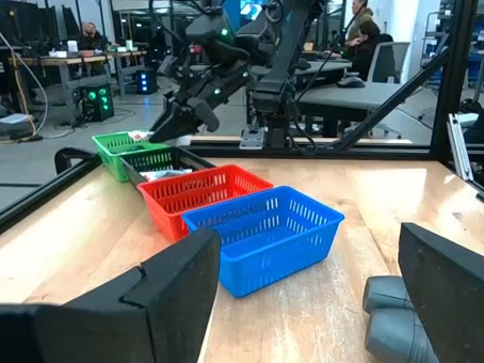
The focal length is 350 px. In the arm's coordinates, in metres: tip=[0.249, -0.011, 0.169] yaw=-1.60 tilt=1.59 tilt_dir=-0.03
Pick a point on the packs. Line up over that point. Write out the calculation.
Packs: pixel (394, 320)
Going straight down, the gripper lands: below the picture
Offset right in the picture ≈ 0.081 m
Offset up in the picture ≈ 0.113 m
Picture right, in the arm's axes = (cos(yaw), sin(yaw)) = (cos(-1.60), sin(-1.60)) = (-0.029, -1.000)
Picture up, in the arm's axes = (-sin(yaw), cos(yaw)) = (1.000, -0.029)
Move = offset right × picture right + offset up × picture up = 0.081 × (-0.029, -1.000) + 0.113 × (1.000, -0.029) = (0.111, -0.084) m
Target = tip + move = (0.249, -0.011) + (0.111, -0.084) = (0.360, -0.095) m
Length of the move = √(0.111² + (-0.084)²) = 0.139 m
Already lined up (within 0.02 m)? 0.139 ≥ 0.02, so no
